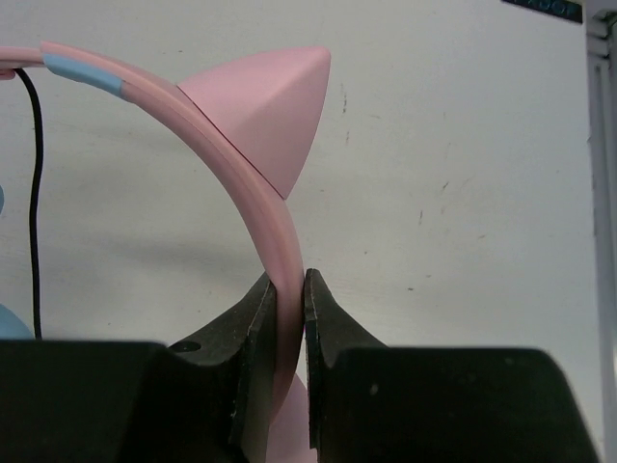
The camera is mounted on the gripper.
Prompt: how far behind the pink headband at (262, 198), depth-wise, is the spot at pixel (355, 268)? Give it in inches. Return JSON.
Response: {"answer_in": 8.6}

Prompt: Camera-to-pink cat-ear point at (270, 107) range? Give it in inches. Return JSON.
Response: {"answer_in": 4.6}

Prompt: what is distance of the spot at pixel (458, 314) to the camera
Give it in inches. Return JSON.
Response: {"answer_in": 13.4}

